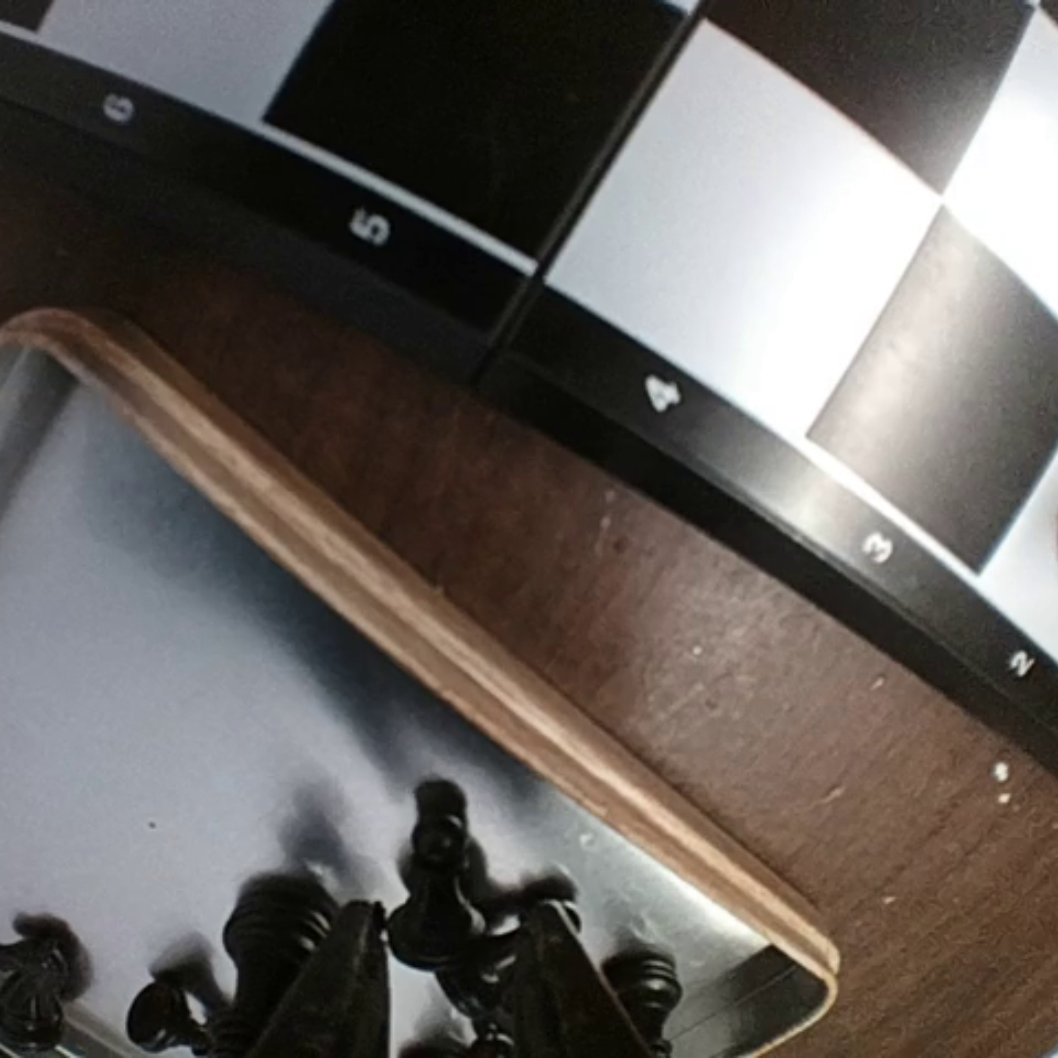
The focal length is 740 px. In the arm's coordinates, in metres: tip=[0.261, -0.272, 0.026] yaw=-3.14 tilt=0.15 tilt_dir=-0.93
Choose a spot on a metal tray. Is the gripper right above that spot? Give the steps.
Metal tray: pixel (106, 717)
Where the gripper would land: (452, 926)
Offset right in the picture ~ -0.057 m
Offset up in the picture ~ 0.021 m
Picture right, in the arm's axes = (cos(yaw), sin(yaw)) = (cos(-3.14), sin(-3.14)) = (-1.000, -0.002)
Picture up, in the arm's axes = (-sin(yaw), cos(yaw)) = (0.002, -1.000)
Move = offset right * picture right + offset up * picture up = -0.057 * (-1.000, -0.002) + 0.021 * (0.002, -1.000) = (0.057, -0.021) m
Target = tip + move = (0.261, -0.272) + (0.057, -0.021) = (0.318, -0.293) m
Distance to move = sqrt(0.057**2 + (-0.021)**2) = 0.061 m
Lined up (within 0.02 m)? 0.061 >= 0.02, so no
